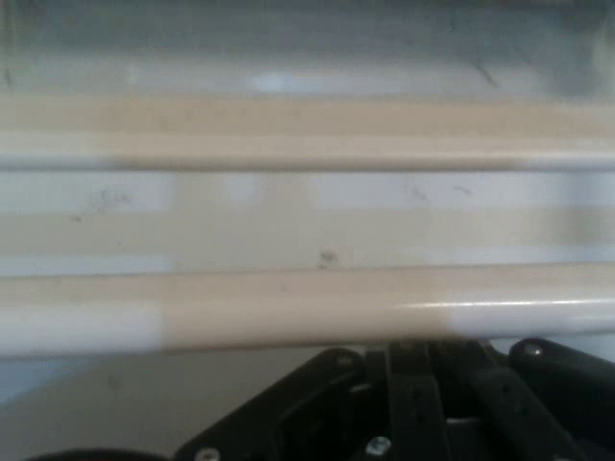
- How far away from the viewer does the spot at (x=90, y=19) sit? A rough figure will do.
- 0.34 meters
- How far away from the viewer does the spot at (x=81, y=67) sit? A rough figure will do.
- 0.32 meters
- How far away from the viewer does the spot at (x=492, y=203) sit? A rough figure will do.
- 0.32 meters
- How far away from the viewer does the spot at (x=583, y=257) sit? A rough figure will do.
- 0.31 meters
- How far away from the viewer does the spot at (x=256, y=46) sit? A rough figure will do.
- 0.34 meters
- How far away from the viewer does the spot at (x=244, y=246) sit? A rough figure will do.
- 0.29 meters
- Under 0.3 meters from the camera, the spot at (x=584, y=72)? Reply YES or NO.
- NO
